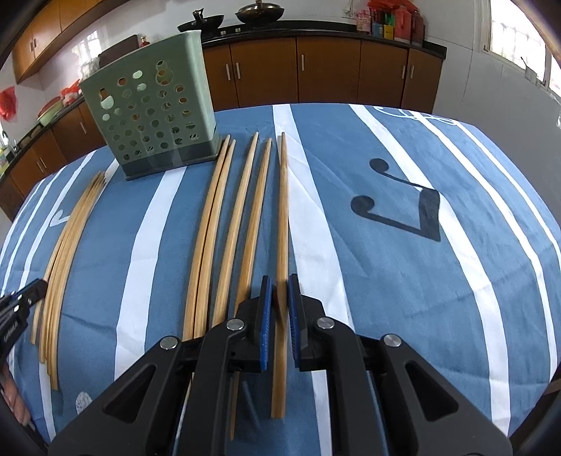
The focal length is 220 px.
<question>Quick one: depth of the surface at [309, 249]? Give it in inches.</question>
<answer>5.7 in.</answer>
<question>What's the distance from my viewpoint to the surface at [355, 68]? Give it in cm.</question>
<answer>Roughly 103.8 cm from the viewpoint.</answer>
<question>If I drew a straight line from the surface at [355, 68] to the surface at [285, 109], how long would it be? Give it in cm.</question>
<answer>About 120.2 cm, straight-line.</answer>
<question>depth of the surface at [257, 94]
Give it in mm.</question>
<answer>The camera is 1135 mm from the surface at [257, 94].</answer>
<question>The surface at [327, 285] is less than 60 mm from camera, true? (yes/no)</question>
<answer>No.</answer>
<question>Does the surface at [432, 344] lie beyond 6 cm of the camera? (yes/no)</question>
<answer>Yes.</answer>
